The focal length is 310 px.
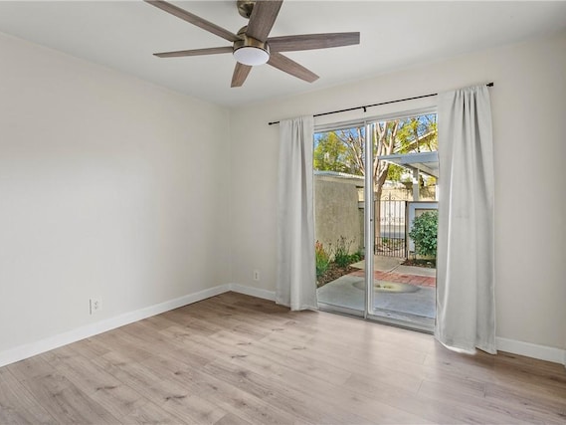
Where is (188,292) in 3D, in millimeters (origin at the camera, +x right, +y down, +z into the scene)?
(-1176, 994, 3910)

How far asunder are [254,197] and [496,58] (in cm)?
296

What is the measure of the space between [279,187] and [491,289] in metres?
2.41

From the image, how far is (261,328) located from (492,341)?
6.76 feet

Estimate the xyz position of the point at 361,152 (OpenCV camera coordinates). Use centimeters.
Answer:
(87, -66, 338)

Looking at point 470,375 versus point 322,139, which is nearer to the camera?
point 470,375

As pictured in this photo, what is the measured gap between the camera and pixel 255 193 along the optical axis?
418 centimetres

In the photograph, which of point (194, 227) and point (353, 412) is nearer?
point (353, 412)

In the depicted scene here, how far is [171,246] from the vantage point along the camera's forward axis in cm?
371

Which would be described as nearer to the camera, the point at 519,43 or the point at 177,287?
the point at 519,43

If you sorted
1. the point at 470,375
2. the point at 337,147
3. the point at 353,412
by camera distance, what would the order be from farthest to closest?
the point at 337,147
the point at 470,375
the point at 353,412

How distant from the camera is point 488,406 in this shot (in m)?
1.86

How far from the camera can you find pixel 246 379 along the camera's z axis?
2.22 metres

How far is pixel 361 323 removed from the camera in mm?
3182

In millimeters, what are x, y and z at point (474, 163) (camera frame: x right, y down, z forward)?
(1632, -415, 2553)

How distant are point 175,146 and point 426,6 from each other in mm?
2883

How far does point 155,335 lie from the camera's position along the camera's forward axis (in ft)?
9.80

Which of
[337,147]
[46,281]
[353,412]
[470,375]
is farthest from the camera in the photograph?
[337,147]

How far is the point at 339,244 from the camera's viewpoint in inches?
143

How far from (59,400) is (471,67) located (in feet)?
13.1

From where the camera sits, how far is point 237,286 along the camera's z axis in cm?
438

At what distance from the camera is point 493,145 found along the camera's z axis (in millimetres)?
2532

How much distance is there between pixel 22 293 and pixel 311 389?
242 centimetres
